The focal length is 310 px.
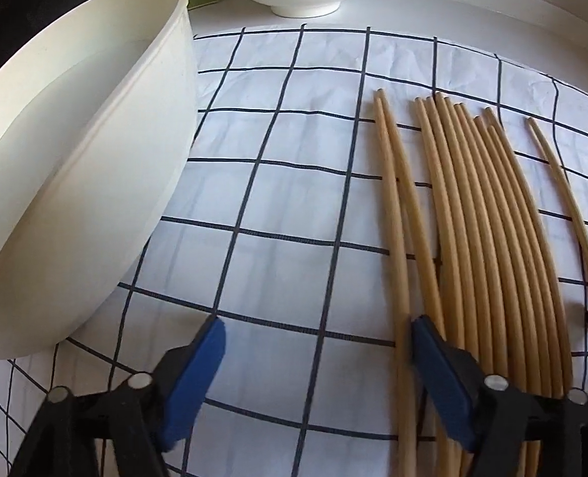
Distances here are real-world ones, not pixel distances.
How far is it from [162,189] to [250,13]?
228 millimetres

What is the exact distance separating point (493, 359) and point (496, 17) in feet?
1.17

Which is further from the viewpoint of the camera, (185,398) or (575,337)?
(575,337)

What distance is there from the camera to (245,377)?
11.6 centimetres

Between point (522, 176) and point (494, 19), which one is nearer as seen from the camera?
point (522, 176)

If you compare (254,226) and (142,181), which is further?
(254,226)

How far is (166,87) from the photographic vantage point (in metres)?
0.10

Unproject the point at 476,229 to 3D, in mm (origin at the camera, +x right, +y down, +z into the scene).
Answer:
(85, -4, 126)

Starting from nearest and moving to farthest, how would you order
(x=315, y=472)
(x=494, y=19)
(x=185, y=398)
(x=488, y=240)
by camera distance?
(x=185, y=398) < (x=315, y=472) < (x=488, y=240) < (x=494, y=19)

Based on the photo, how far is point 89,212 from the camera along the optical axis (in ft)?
0.28

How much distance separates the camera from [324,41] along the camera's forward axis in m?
0.18

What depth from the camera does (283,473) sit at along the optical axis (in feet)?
0.32

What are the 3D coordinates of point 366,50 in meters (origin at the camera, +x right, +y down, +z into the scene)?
(0.046, -0.126, 0.174)

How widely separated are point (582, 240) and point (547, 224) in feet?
0.09

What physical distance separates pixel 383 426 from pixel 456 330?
4.9 cm

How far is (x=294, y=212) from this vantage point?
0.14 m

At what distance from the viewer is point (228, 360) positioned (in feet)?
0.39

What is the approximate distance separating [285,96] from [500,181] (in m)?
0.13

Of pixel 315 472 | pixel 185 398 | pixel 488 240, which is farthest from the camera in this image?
pixel 488 240

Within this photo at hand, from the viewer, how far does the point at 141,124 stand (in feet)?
0.31

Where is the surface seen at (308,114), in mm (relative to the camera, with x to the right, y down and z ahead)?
(8, -71, 167)

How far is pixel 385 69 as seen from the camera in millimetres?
171

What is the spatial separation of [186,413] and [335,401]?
0.06 metres
